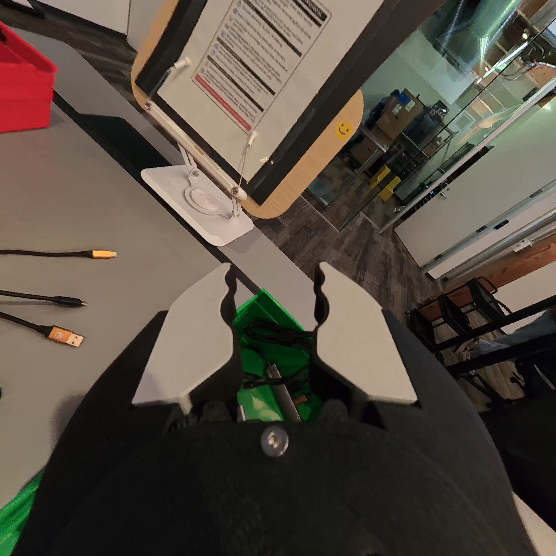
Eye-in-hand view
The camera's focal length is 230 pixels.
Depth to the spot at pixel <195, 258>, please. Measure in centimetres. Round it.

Approx. 43 centimetres

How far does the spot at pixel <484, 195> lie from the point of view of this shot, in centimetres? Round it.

Approx. 329 centimetres

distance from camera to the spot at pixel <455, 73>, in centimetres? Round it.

Approx. 438 centimetres

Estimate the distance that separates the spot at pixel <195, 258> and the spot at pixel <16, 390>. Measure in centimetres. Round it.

Approx. 27 centimetres

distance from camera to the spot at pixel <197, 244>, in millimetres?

Approx. 453 millimetres

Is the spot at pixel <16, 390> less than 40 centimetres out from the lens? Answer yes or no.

Yes

